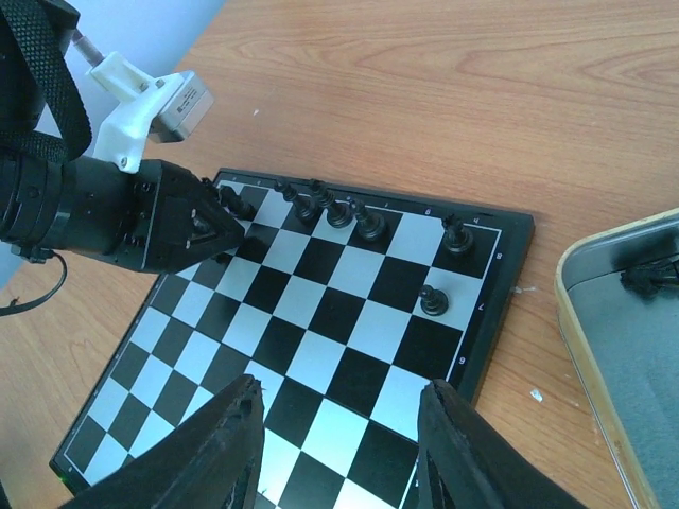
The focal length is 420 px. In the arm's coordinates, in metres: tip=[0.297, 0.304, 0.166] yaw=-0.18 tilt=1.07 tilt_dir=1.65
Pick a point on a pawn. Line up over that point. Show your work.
Pawn: pixel (432, 299)
Spot straight below the gripper: (472, 448)
Offset right in the image ≈ -0.007 m
Offset up in the image ≈ 0.075 m
Image right, in the arm's axes = (cos(yaw), sin(yaw)) = (cos(-0.18), sin(-0.18)) = (0.984, -0.179)
Image up, in the arm's axes = (-sin(yaw), cos(yaw)) = (0.179, 0.984)
Move = offset right × image right + offset up × image up = -0.007 × (0.984, -0.179) + 0.075 × (0.179, 0.984) = (0.007, 0.075) m
Target = tip + move = (0.297, 0.304) + (0.007, 0.075) = (0.304, 0.379) m
Length of the move = √(0.007² + 0.075²) = 0.075 m
Lined up already (within 0.02 m)? 0.075 ≥ 0.02, so no
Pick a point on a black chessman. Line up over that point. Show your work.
Black chessman: pixel (341, 216)
Spot straight below the gripper: (472, 448)
Offset right in the image ≈ -0.062 m
Offset up in the image ≈ 0.147 m
Image right, in the arm's axes = (cos(yaw), sin(yaw)) = (cos(-0.18), sin(-0.18)) = (0.984, -0.179)
Image up, in the arm's axes = (-sin(yaw), cos(yaw)) = (0.179, 0.984)
Move = offset right × image right + offset up × image up = -0.062 × (0.984, -0.179) + 0.147 × (0.179, 0.984) = (-0.035, 0.156) m
Target = tip + move = (0.297, 0.304) + (-0.035, 0.156) = (0.262, 0.460) m
Length of the move = √((-0.035)² + 0.156²) = 0.160 m
Lined up already (within 0.02 m)? 0.160 ≥ 0.02, so no
